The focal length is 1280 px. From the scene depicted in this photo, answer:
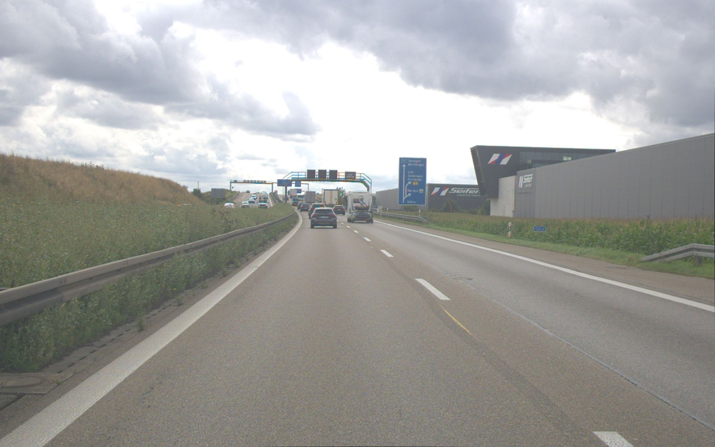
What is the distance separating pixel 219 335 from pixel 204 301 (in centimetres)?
500

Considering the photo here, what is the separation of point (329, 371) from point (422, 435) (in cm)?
327

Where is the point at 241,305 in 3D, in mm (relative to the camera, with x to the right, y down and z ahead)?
(-1698, 1285, 19035)

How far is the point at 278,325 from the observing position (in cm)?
1615

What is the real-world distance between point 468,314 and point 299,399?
8.12 metres

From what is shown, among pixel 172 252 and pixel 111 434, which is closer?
pixel 111 434

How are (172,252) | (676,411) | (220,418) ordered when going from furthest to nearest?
1. (172,252)
2. (676,411)
3. (220,418)

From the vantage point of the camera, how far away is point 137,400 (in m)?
9.90

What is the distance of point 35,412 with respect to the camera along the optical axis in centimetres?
937

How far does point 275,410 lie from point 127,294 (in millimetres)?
6402

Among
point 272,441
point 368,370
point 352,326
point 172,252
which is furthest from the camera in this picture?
point 172,252

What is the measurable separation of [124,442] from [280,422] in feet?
3.96

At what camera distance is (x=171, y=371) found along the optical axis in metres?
11.5

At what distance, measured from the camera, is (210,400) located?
32.5 ft

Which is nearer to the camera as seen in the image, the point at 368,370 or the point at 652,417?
the point at 652,417

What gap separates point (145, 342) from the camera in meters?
14.1

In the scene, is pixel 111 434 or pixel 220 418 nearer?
pixel 111 434

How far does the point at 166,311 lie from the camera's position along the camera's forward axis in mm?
18330

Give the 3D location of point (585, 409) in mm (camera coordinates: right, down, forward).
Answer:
(1739, 1433, 9647)

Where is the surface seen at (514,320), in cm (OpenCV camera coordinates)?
(215, 135, 1718)

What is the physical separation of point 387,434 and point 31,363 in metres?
4.24

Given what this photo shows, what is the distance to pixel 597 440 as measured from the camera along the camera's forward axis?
8.33 metres

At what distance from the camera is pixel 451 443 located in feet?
26.9
